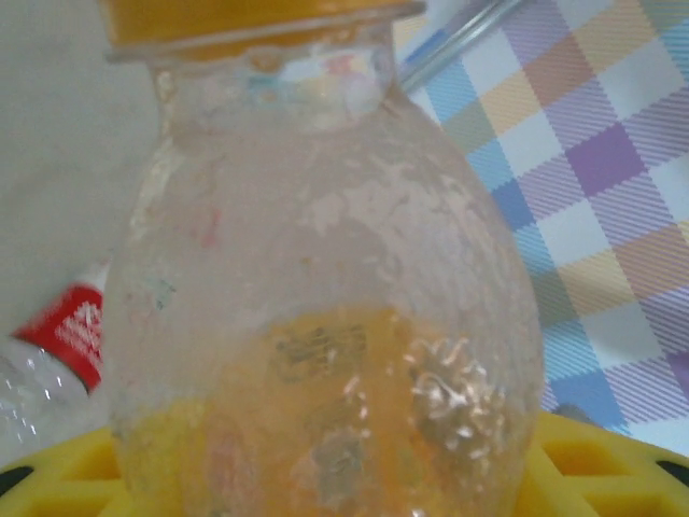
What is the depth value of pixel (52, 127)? The camera is 14.8 inches from pixel (52, 127).
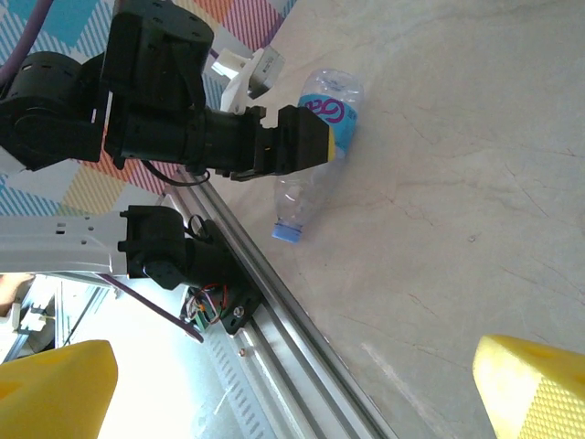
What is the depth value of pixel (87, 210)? The camera is 27.3 inches from pixel (87, 210).
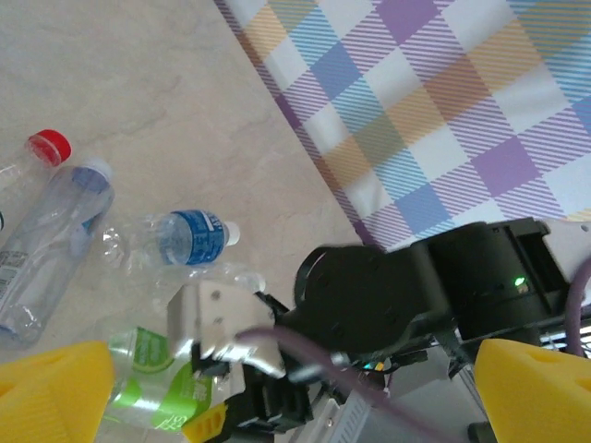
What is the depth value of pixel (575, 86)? The camera is 23.4 inches from pixel (575, 86).
